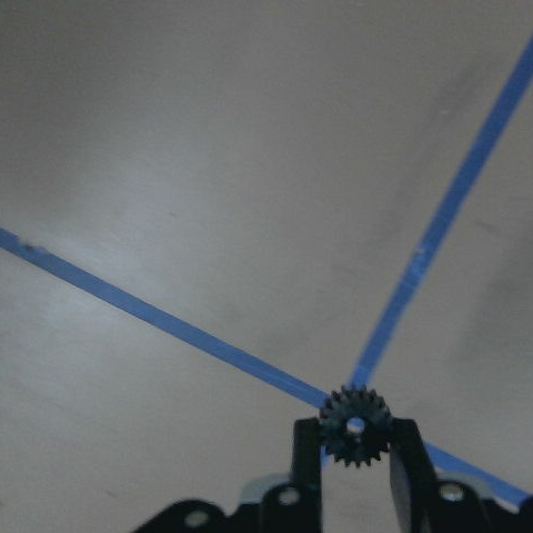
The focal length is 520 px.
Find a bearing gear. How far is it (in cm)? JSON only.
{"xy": [354, 444], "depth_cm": 14.0}
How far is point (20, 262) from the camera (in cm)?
27.5
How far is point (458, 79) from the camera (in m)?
0.23
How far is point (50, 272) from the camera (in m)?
0.28
